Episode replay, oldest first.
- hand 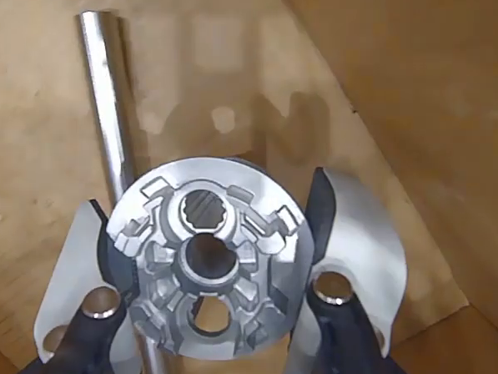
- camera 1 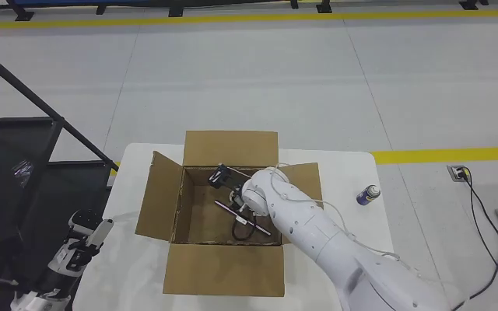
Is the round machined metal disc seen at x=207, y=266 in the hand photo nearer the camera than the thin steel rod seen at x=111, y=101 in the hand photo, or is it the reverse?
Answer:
round machined metal disc
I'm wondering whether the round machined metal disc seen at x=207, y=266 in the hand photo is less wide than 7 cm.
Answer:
Yes.
